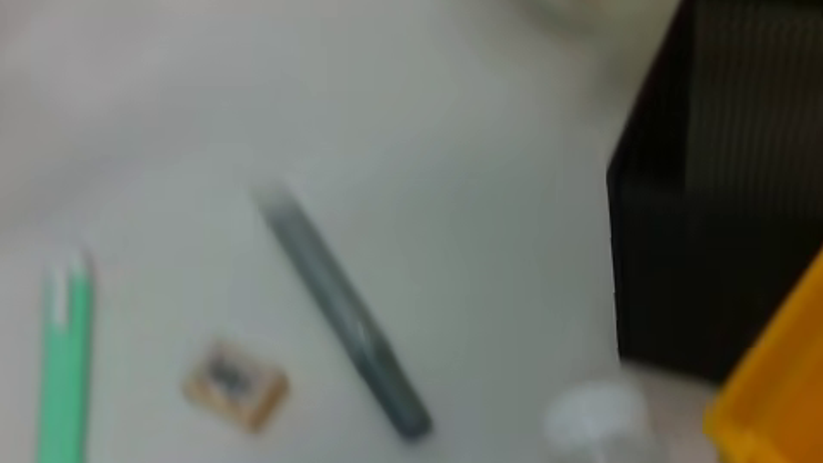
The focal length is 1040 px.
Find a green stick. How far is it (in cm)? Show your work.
Position in the image: (59, 415)
Edge pixels: (38, 414), (88, 416)
Apparent size = √((88 - 38)² + (416 - 414)²) = 50 px
True size ≈ 1.7 cm
Distance from the camera = focal length · true size / apparent size = 1040 · 1.7 / 50 = 35.4 cm
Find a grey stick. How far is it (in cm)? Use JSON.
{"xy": [346, 321], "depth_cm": 35.7}
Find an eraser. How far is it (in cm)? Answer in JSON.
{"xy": [238, 382], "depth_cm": 35.4}
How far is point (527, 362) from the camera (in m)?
0.348
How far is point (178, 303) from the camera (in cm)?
39.2
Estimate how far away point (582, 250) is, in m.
0.366
